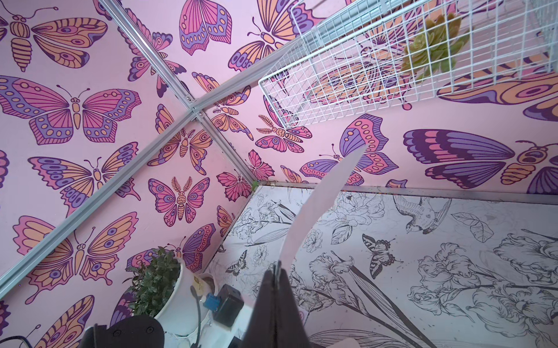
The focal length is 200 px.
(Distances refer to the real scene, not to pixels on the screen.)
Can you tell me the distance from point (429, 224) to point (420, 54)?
0.350 meters

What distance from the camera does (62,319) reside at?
51.0cm

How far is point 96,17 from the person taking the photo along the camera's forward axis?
568mm

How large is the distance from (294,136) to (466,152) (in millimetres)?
393

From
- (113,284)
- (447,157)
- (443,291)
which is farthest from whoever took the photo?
(113,284)

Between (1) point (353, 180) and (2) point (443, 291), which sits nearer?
(2) point (443, 291)

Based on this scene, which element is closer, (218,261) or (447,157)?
(447,157)

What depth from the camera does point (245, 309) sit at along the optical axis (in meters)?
0.243

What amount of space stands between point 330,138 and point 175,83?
0.566 m

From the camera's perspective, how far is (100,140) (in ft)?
1.879

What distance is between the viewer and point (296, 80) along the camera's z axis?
47.2 cm

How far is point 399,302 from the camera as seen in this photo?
0.359m

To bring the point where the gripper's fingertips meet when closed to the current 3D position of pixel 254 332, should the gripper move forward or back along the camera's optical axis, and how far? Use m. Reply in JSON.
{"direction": "back", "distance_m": 0.034}

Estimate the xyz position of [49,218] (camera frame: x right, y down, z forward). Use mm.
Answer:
(-573, 115, 499)

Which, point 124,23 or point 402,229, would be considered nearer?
point 402,229

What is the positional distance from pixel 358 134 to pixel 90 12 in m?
0.815

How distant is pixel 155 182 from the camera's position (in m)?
0.668

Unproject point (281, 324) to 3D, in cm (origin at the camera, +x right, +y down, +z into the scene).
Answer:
(0.2, 4.7, 6.3)

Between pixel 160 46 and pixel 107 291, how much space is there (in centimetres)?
71.4

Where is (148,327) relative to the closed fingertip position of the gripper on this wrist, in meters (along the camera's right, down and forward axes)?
(-0.127, 0.097, 0.102)

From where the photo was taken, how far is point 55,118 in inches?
20.12

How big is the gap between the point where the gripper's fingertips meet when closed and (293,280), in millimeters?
453

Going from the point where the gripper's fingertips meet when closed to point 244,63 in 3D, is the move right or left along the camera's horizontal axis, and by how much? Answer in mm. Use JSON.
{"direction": "left", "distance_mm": 78}

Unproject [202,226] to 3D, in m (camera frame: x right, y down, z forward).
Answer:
(-0.286, 0.209, 0.780)

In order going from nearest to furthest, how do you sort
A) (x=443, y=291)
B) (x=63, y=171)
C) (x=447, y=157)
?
(x=443, y=291), (x=447, y=157), (x=63, y=171)

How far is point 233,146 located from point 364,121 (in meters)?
0.547

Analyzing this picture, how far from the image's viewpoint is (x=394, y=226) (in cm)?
45.1
